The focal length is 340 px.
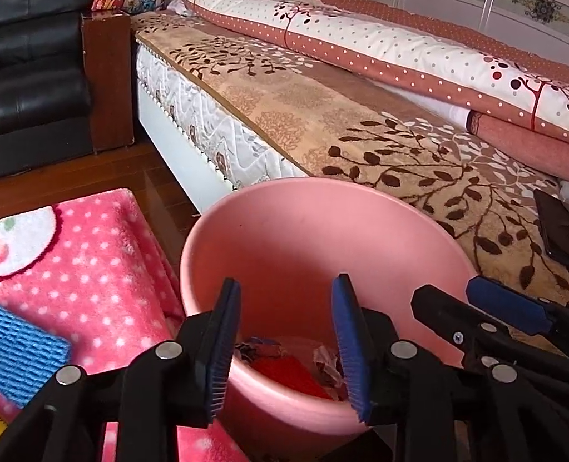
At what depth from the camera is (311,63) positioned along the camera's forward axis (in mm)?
705

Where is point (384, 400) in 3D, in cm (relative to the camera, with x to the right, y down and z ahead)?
(2.3, 3.9, 7.0)

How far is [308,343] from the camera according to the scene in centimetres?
42.9

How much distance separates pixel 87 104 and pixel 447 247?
123.7 cm

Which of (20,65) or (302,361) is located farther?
(20,65)

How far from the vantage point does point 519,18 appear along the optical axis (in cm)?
164.9

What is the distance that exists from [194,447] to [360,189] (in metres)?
0.260

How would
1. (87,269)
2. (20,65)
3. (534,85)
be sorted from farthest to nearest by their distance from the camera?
(20,65)
(534,85)
(87,269)

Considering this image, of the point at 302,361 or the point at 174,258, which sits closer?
the point at 302,361

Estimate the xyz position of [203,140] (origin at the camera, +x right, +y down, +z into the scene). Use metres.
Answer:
(-0.182, -0.200, 0.730)

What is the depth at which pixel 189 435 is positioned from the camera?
15.9 cm

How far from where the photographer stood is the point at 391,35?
0.559 metres

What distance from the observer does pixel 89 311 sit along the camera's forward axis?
0.210 meters

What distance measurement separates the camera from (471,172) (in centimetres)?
39.7

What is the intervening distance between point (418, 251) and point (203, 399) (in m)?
0.276

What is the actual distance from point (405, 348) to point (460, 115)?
550 millimetres

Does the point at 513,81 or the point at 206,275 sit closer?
the point at 206,275

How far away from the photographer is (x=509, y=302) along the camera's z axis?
15.6cm

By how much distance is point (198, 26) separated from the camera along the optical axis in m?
1.008

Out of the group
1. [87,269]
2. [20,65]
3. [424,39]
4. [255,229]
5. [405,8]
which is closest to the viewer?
[87,269]

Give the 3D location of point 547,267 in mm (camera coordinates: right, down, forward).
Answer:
(273, 45, 279)

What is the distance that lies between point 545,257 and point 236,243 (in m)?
0.321

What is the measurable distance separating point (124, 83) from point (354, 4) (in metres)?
1.275
